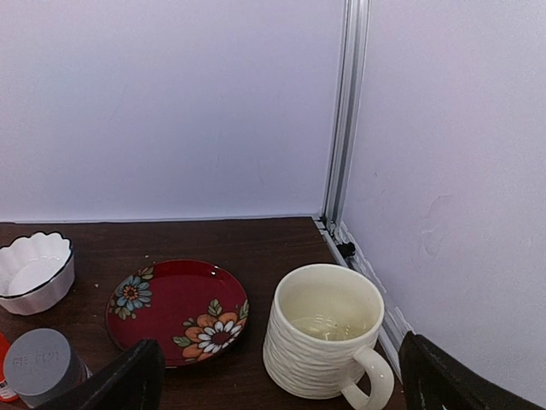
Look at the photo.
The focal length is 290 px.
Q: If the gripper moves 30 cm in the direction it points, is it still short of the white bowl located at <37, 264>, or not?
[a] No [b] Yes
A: [a]
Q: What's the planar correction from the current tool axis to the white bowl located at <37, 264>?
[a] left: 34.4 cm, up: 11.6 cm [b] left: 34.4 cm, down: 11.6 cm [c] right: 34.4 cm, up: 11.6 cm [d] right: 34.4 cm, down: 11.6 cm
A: [b]
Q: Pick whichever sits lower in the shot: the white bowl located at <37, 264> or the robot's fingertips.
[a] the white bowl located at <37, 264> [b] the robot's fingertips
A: [b]
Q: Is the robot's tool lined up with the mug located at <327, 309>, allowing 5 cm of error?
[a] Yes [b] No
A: [b]
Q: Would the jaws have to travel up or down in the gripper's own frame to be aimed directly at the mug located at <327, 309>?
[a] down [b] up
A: [a]
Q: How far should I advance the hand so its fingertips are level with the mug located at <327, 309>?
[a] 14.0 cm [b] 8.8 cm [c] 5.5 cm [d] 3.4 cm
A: [a]
